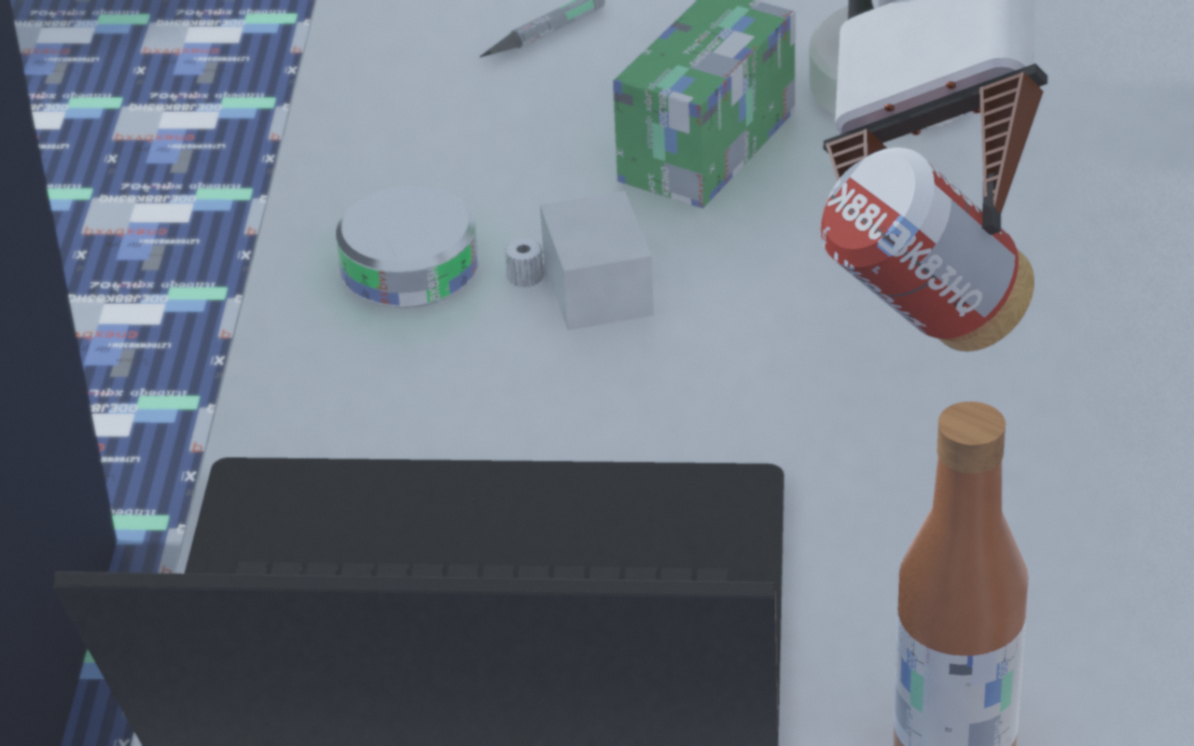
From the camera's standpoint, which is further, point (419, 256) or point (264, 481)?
point (419, 256)

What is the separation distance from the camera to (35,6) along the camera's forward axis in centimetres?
341.9

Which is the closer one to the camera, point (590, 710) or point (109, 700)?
point (590, 710)

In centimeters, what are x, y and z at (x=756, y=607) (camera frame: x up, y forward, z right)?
(-10.3, 127.4, 7.0)

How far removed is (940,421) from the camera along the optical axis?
1.288m

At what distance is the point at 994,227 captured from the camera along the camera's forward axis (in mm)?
1300

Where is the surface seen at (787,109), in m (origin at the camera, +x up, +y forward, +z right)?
(0.171, 1.876, 0.124)

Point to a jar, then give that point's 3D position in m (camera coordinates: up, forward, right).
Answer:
(926, 250), at (0.054, 1.278, 0.146)

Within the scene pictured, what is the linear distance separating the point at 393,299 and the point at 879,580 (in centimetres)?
36.8

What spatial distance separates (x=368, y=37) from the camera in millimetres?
1979

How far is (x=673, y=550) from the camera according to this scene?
1.551m

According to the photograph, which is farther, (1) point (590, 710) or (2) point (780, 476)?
(2) point (780, 476)

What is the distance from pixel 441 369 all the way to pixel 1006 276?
475 mm

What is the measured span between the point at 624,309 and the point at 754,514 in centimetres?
20.1

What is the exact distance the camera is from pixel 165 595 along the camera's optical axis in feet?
4.235

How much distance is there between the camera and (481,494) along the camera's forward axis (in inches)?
62.69

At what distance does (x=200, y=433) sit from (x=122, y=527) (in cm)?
14.5

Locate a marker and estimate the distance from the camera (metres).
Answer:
(545, 24), 1.962 metres

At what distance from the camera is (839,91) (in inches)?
54.63
